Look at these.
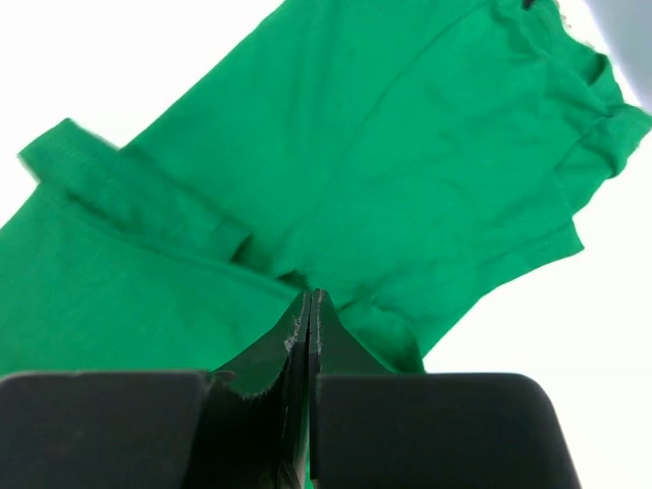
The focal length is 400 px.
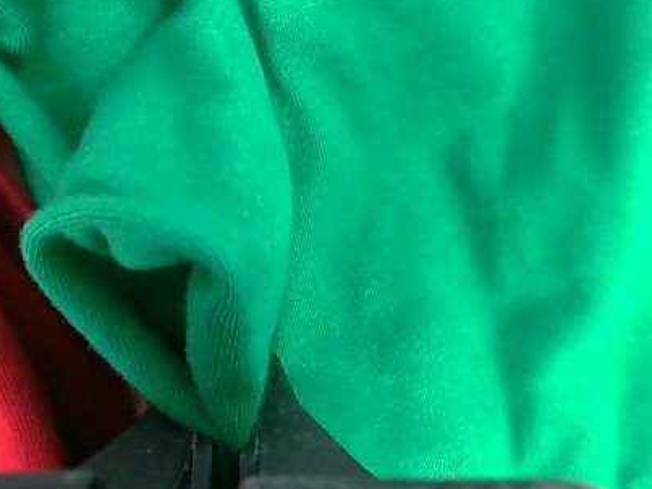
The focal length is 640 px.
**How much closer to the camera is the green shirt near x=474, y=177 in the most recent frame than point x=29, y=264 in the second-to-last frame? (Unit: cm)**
6.7 cm

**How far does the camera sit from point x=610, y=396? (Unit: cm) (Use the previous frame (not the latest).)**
29.9 cm

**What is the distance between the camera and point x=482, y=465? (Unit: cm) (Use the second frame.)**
15.8 cm

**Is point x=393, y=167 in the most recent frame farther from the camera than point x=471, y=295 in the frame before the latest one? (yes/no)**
No

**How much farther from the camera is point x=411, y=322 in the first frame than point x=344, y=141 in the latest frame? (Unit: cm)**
12.0 cm

